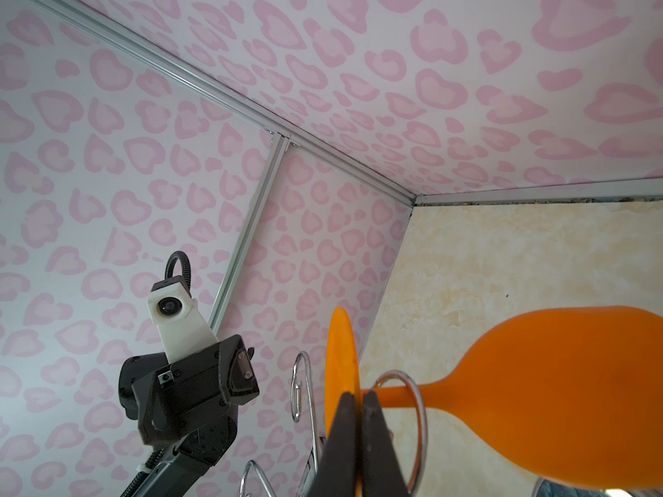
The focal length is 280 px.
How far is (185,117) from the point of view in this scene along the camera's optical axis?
654 millimetres

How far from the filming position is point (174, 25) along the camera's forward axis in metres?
0.506

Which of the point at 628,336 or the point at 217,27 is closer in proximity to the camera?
the point at 628,336

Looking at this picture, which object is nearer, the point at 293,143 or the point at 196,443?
the point at 196,443

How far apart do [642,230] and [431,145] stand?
1.023ft

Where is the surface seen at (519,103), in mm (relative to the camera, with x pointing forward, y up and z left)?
(312, 161, -225)

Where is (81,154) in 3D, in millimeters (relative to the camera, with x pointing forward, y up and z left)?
(617, 180, 503)

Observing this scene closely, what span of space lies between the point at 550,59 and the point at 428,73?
0.430 feet

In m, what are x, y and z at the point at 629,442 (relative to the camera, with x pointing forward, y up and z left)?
(0.095, -0.069, -0.114)

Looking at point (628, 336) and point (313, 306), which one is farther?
point (313, 306)

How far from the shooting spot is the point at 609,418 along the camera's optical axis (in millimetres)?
100

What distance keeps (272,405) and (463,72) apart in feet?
2.760

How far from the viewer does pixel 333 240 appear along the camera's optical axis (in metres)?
0.791

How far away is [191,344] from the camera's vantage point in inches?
12.40

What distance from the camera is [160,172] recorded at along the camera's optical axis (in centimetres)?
65.7

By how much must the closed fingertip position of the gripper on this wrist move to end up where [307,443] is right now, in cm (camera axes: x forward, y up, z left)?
(75.3, -50.1, 7.5)

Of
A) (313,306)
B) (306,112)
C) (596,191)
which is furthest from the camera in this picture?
(313,306)

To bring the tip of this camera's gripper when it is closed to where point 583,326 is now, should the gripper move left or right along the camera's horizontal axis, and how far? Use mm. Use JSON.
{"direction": "right", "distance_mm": 114}

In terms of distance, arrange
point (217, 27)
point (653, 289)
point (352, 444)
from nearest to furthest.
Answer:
point (352, 444) → point (653, 289) → point (217, 27)

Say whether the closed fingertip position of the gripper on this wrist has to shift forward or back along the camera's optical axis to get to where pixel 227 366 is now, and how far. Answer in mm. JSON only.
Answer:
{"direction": "forward", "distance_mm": 181}

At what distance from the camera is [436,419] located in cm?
47.5

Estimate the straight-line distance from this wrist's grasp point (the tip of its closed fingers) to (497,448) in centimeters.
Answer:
7.9

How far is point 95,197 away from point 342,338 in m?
0.728

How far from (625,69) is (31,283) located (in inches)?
38.45

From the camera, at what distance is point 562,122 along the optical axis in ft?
1.000

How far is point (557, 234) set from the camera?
383mm

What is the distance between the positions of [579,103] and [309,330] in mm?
720
